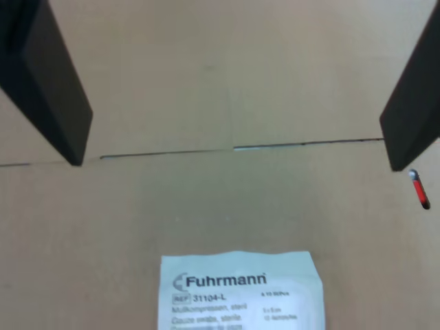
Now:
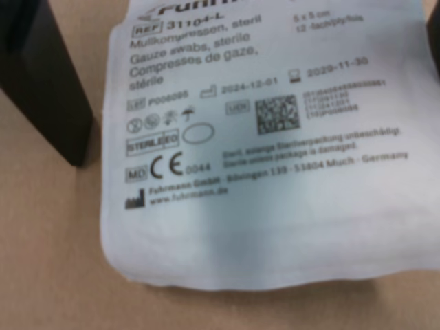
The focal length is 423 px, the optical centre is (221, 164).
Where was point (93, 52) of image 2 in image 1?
[140, 285]
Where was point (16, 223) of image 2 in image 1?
out of view
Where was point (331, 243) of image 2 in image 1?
out of view
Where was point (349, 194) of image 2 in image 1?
out of view
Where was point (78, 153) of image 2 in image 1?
out of view
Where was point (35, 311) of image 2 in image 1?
out of view
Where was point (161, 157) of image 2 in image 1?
out of view
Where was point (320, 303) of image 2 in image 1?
out of view
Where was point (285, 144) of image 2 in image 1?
out of view
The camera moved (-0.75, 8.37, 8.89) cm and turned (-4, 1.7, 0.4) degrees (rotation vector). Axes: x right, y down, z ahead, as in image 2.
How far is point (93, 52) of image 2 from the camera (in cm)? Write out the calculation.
In image 1: (140, 285)
Lens distortion: small
Corrected for the turn = (140, 285) rotated by (4, -1.7, -0.4) degrees = (129, 255)
Disparity in y = 255 − 52 = 203 px
Pixels from centre = 255 − 164 = 91 px
Depth = (focal length × move down − pixels from centre × move ahead) ÷ disparity = (423 × 8.37 − 91 × 8.89) ÷ 203 = (3540.51 − 808.99) ÷ 203 = 2731.52 ÷ 203 = 13.5 cm
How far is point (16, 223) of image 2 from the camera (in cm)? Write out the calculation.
In image 1: out of view, so can't triangulate
Depth ≈ 10.9 cm
